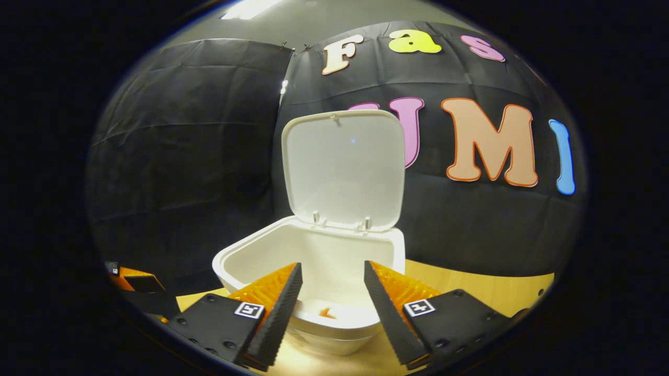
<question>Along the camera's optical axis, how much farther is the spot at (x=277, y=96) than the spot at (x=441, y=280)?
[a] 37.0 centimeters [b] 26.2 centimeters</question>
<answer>[a]</answer>
